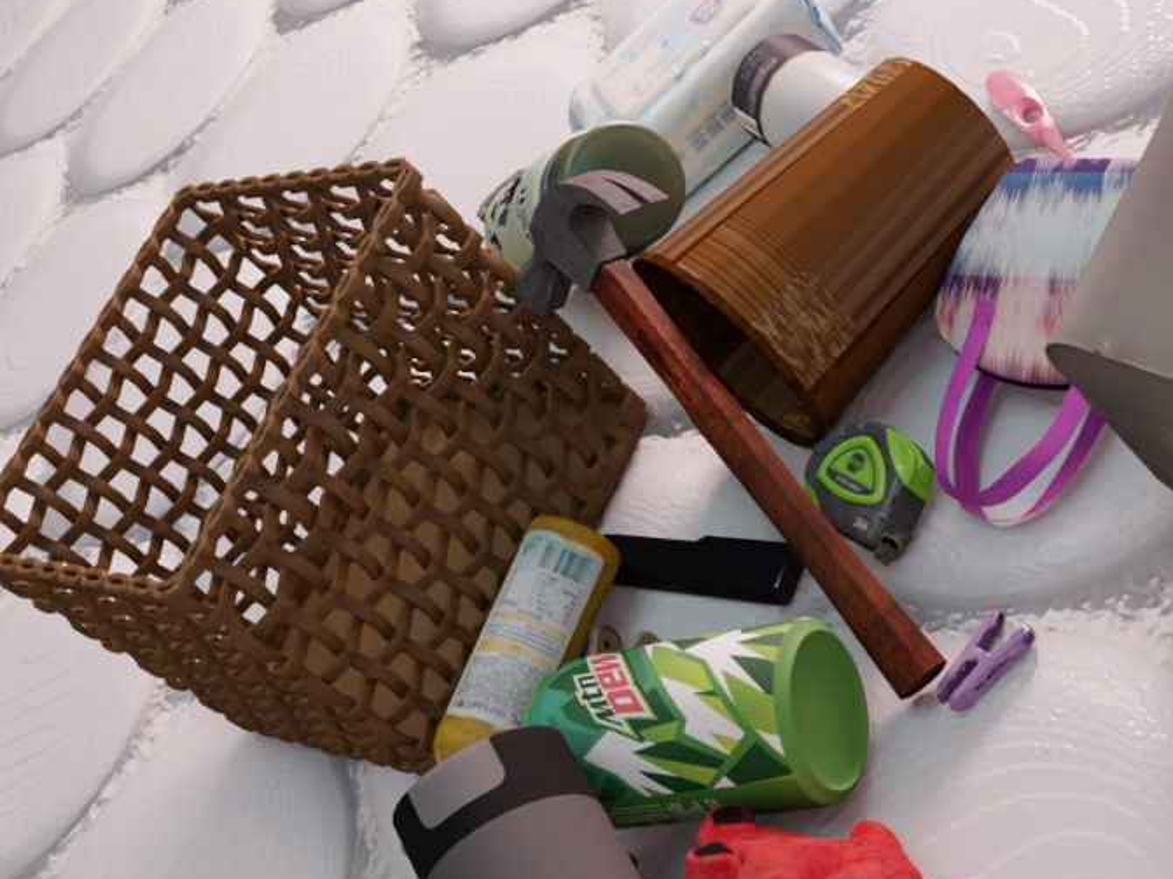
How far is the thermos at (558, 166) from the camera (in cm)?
91.9
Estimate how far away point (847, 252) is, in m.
0.758
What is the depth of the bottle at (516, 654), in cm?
81.7
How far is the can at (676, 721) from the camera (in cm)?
73.1
